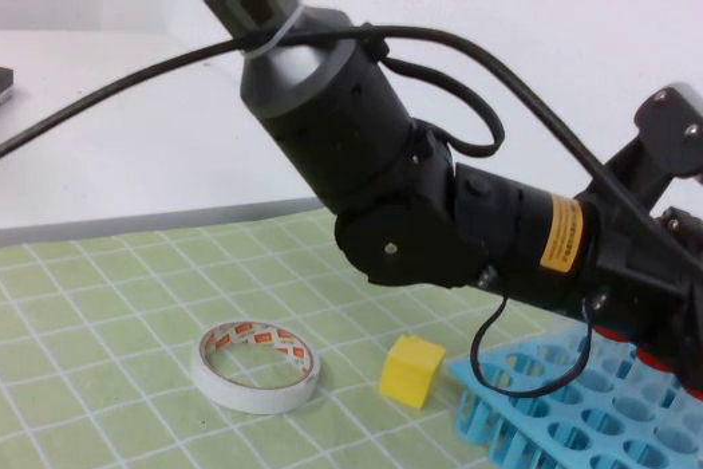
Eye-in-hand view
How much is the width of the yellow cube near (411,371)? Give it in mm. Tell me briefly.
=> Roughly 36 mm.
